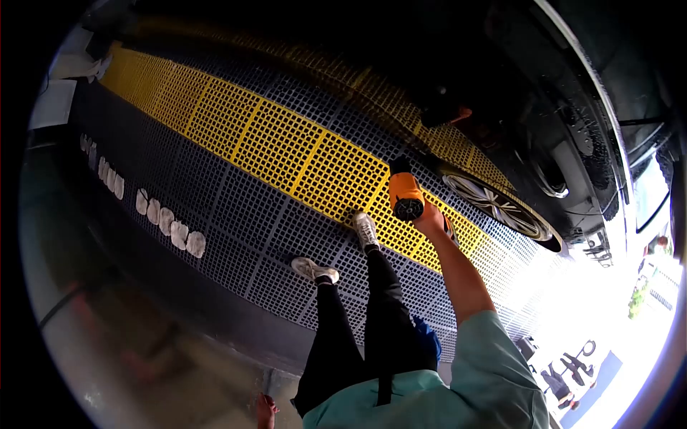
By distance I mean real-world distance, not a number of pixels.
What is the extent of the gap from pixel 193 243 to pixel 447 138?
153.0cm

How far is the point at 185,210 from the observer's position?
3.662 feet

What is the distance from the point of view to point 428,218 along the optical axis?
0.59 m

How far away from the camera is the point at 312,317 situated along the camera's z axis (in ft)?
4.55

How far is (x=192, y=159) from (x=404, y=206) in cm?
127.3

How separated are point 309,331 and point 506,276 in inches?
68.76

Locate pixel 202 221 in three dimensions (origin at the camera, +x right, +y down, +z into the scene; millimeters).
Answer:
(-961, 67, 1147)

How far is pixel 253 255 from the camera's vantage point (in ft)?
4.03

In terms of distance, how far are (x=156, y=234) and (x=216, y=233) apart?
2.088ft

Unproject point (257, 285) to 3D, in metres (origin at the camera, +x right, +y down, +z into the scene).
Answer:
(-0.639, 0.489, 1.286)

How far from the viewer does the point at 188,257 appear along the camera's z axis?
3.926 feet

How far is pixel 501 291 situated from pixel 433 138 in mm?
1778

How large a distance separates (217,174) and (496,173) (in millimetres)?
1364

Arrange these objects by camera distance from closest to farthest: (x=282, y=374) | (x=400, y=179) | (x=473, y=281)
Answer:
(x=473, y=281)
(x=400, y=179)
(x=282, y=374)

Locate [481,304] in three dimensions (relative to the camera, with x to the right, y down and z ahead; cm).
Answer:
(23.8, 17.6, 33.5)

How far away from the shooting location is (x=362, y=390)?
1.300 feet

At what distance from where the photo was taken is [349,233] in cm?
124.8

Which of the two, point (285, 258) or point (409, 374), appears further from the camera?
point (285, 258)

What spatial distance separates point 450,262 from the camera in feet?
1.50

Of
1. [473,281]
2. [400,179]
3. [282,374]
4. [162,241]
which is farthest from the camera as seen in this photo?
[162,241]

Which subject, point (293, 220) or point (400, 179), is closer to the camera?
point (400, 179)

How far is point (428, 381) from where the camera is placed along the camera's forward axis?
37.7cm
